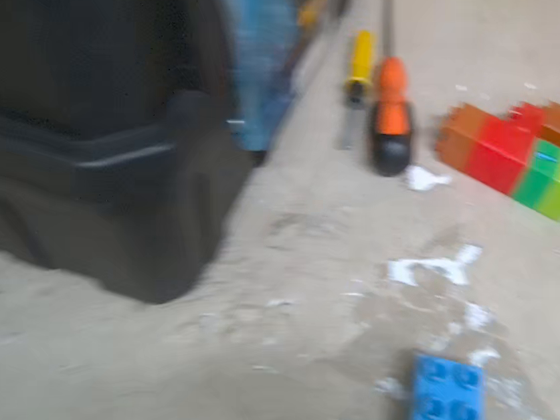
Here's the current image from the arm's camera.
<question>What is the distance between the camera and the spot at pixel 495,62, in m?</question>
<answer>0.379</answer>
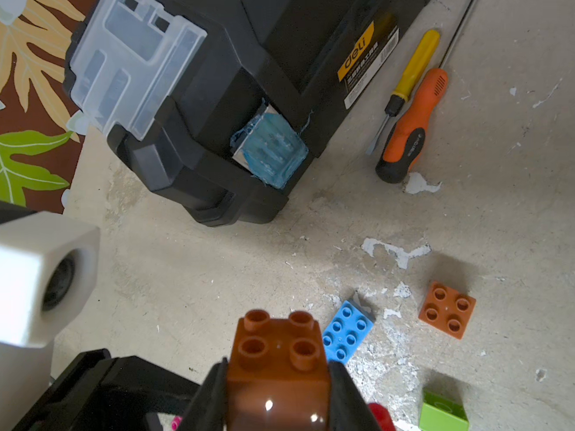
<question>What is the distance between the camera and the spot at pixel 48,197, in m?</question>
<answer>0.530</answer>
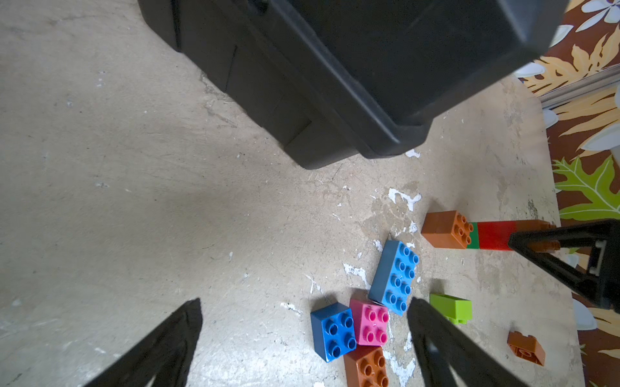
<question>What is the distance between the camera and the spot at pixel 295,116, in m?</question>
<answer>0.154</answer>
